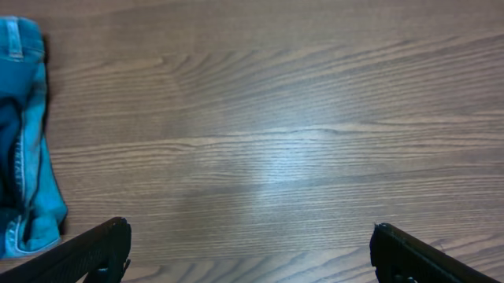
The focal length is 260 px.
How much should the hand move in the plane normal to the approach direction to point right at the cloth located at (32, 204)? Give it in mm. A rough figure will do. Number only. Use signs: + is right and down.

(-275, 138)

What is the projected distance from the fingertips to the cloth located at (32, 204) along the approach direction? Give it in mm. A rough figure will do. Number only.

178

